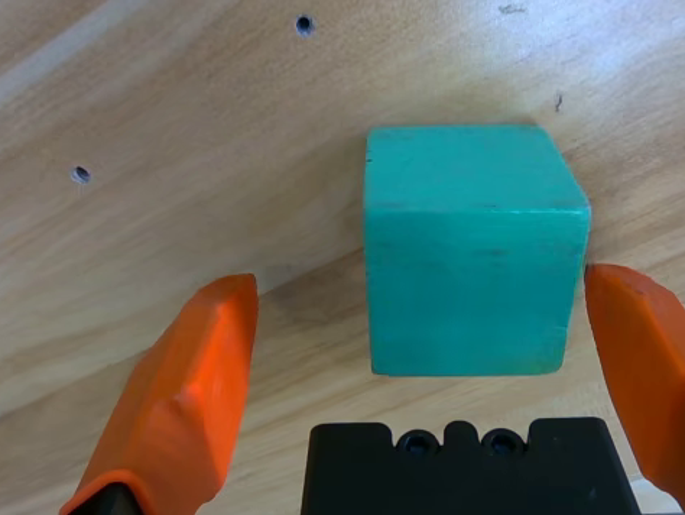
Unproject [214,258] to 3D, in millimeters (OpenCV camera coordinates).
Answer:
(-34, 0, 157)

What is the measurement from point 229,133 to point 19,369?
0.364ft

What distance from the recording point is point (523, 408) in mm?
183

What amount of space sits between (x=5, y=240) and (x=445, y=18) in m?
0.13

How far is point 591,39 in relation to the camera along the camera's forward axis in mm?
117

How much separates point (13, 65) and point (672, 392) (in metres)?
0.15

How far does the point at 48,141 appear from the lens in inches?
5.53

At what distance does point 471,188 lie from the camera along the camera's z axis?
103 mm

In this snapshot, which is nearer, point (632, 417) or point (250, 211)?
point (632, 417)

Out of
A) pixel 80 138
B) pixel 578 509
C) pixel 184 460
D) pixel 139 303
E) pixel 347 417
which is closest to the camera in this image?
pixel 578 509

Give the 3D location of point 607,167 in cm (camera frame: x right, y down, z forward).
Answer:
(6.4, -2.2, 13.3)

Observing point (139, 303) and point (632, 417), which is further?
point (139, 303)

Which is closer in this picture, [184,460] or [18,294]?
[184,460]

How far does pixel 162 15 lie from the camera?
0.12m

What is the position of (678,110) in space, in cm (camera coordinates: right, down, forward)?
(7.7, -3.4, 12.4)

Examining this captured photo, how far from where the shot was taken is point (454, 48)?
121 millimetres

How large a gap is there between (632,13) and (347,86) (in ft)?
0.20

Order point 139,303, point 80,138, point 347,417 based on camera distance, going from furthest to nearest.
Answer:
point 347,417, point 139,303, point 80,138

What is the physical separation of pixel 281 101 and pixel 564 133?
66 millimetres

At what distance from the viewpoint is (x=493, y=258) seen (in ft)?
0.34

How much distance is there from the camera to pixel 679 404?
0.09m

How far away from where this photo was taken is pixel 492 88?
12.5cm

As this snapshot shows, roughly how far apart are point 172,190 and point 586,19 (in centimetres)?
10.4
